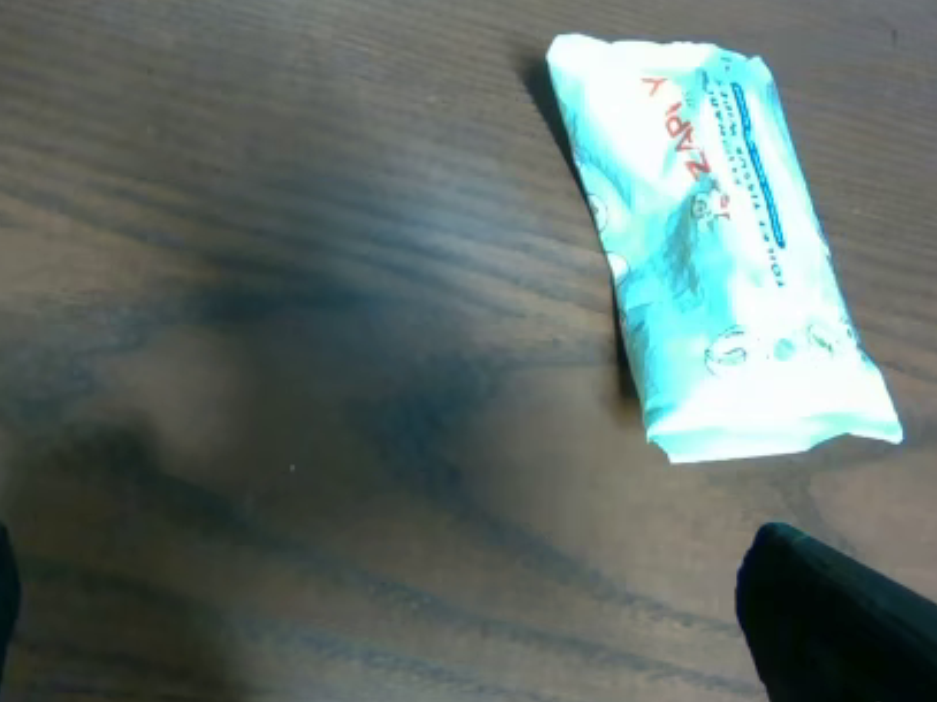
the blue biscuit packet at [760, 380] end-to-end length: 11 cm
